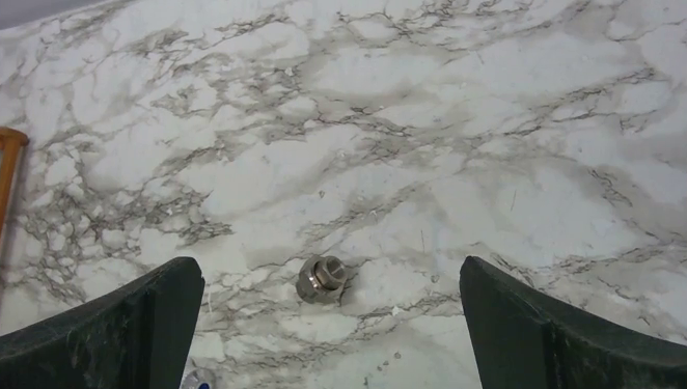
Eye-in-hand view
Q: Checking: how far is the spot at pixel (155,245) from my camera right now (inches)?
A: 19.6 inches.
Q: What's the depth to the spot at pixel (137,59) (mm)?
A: 595 millimetres.
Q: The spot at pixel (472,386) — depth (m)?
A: 0.348 metres.
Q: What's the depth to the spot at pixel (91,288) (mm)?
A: 514 millimetres.
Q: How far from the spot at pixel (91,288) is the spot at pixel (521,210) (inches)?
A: 18.6 inches.
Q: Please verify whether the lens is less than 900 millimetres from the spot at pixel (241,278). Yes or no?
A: Yes.
